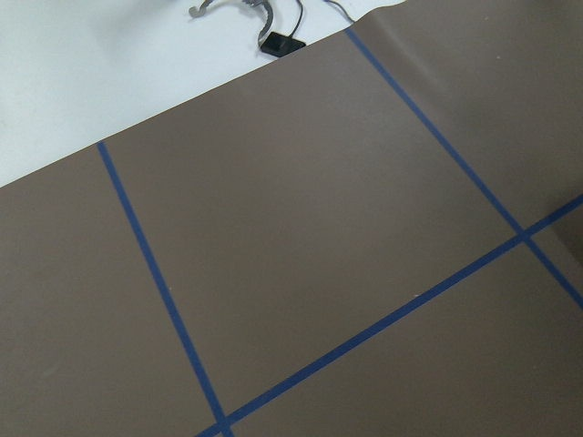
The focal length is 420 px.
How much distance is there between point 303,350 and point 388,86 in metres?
0.39

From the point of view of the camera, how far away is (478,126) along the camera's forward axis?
1.895 feet

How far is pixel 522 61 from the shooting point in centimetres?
62.0

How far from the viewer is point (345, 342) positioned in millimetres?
468

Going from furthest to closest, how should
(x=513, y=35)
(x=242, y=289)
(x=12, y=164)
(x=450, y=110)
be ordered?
(x=12, y=164) > (x=513, y=35) > (x=450, y=110) > (x=242, y=289)

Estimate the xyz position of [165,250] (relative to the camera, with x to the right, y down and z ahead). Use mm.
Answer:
(-155, 37, 518)

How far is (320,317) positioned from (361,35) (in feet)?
1.43

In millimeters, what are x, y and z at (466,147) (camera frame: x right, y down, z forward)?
(234, -97, 564)

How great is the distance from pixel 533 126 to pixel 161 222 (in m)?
0.51

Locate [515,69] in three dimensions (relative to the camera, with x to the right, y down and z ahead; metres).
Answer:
(0.326, -0.220, 0.614)

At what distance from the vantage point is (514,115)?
1.914 ft

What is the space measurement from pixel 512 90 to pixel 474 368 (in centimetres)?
39.2

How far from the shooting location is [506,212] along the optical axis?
0.53 metres

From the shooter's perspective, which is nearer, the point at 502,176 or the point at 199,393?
the point at 199,393

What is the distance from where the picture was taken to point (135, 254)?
1.700 ft

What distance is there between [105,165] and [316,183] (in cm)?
28.6

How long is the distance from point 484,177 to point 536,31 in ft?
0.93

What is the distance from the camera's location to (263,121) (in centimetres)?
59.1

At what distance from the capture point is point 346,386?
45.0cm

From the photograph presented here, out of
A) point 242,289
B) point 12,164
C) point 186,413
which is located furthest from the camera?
point 12,164

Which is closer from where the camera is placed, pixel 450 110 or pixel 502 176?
pixel 502 176

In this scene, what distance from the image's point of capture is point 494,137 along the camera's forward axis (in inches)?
22.42
